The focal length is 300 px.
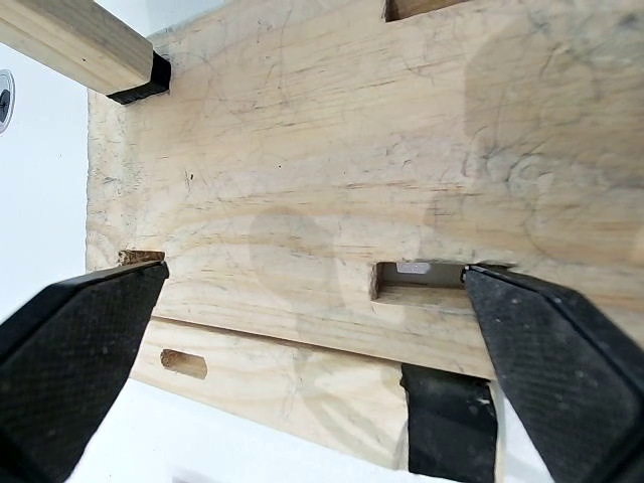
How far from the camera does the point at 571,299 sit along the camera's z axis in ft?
0.231

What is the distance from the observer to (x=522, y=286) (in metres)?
0.078
